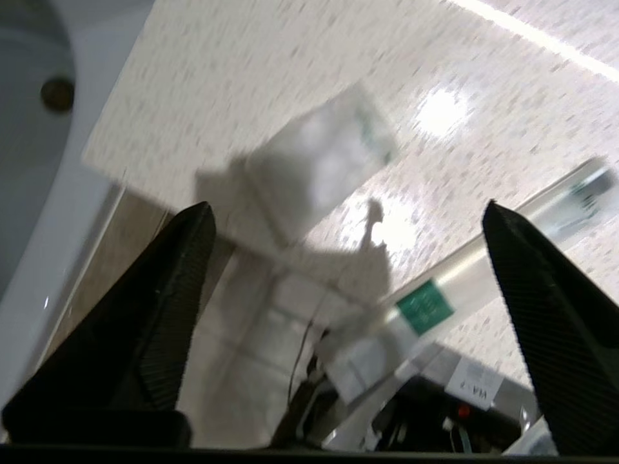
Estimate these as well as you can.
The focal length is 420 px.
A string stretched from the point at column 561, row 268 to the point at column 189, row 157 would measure 0.227 metres.
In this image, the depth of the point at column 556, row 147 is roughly 0.258 metres.
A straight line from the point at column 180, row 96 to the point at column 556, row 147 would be 0.237 metres long.
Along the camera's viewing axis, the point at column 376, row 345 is 0.253 metres out.
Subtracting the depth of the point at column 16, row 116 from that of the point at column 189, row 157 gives -0.275 metres.
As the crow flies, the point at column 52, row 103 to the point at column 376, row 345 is 0.517 metres.
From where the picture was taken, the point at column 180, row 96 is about 0.267 metres away.
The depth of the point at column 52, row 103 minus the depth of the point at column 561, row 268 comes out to 0.442 metres.
